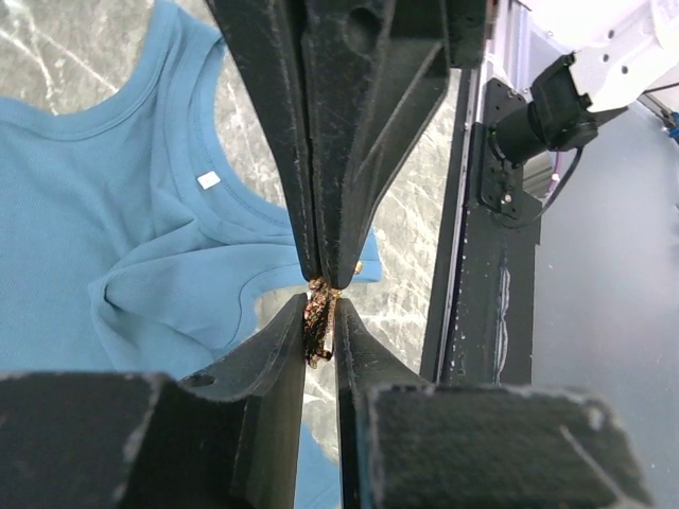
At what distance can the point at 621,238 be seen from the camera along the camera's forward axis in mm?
641

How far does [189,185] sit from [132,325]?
12.3cm

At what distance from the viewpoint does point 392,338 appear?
1.342 ft

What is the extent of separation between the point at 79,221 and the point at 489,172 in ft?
1.462

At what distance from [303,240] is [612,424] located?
0.097 meters

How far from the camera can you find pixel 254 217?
366mm

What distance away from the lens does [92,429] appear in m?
0.032

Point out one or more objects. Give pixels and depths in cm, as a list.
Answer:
- tiny reddish-golden brooch [317, 323]: 13.2 cm

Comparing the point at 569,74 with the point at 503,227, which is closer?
the point at 569,74

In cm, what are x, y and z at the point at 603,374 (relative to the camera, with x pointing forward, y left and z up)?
(54.2, -35.0, -15.5)

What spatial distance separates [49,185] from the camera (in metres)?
0.296

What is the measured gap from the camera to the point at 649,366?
59.7cm

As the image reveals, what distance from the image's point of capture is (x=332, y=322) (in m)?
0.135

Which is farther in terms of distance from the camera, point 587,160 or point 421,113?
point 587,160

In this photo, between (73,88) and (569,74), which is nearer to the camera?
(73,88)

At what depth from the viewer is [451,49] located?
12.5cm

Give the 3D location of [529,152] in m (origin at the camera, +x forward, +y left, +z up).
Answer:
(0.510, -0.237, 0.130)

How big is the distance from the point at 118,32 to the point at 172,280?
23.4 centimetres
